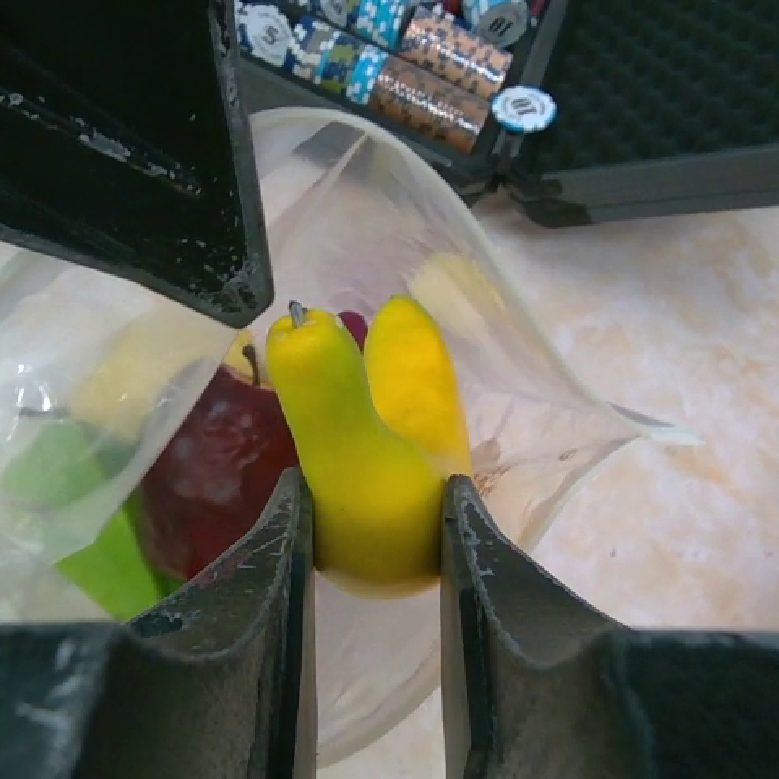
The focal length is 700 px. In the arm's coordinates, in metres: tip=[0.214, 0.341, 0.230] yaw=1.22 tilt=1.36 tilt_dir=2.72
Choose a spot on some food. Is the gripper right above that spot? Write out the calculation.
Food: at (375, 479)
Where the gripper would land: (389, 491)
Error right in the image ≈ -0.009 m
Error up in the image ≈ -0.005 m
Image right, in the arm's axes = (cos(yaw), sin(yaw)) = (cos(1.22), sin(1.22)) = (0.344, 0.939)
Image up, in the arm's axes = (-sin(yaw), cos(yaw)) = (-0.939, 0.344)
Move = error right × image right + error up × image up = -0.009 × (0.344, 0.939) + (-0.005) × (-0.939, 0.344) = (0.002, -0.010) m
Goal = tip + move = (0.214, 0.341) + (0.002, -0.010) = (0.216, 0.331) m
Distance to move = √(0.002² + (-0.010)²) = 0.010 m
Lined up (within 0.02 m)? 0.010 < 0.02, so yes
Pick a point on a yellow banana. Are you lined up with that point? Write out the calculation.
Yellow banana: at (414, 385)
Where the gripper would land: (389, 491)
Error right in the image ≈ 0.001 m
Error up in the image ≈ 0.018 m
Image right, in the arm's axes = (cos(yaw), sin(yaw)) = (cos(1.22), sin(1.22)) = (0.344, 0.939)
Image up, in the arm's axes = (-sin(yaw), cos(yaw)) = (-0.939, 0.344)
Move = error right × image right + error up × image up = 0.001 × (0.344, 0.939) + 0.018 × (-0.939, 0.344) = (-0.017, 0.007) m
Goal = tip + move = (0.214, 0.341) + (-0.017, 0.007) = (0.197, 0.348) m
Distance to move = √((-0.017)² + 0.007²) = 0.018 m
Lined up (within 0.02 m)? 0.018 < 0.02, so yes
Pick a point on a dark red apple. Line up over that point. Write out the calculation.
Dark red apple: at (228, 455)
Where the gripper would land: (389, 491)
Error right in the image ≈ -0.031 m
Error up in the image ≈ 0.043 m
Image right, in the arm's axes = (cos(yaw), sin(yaw)) = (cos(1.22), sin(1.22)) = (0.344, 0.939)
Image up, in the arm's axes = (-sin(yaw), cos(yaw)) = (-0.939, 0.344)
Move = error right × image right + error up × image up = -0.031 × (0.344, 0.939) + 0.043 × (-0.939, 0.344) = (-0.051, -0.014) m
Goal = tip + move = (0.214, 0.341) + (-0.051, -0.014) = (0.163, 0.327) m
Distance to move = √((-0.051)² + (-0.014)²) = 0.053 m
Lined up before the move (within 0.02 m)? 0.053 ≥ 0.02, so no
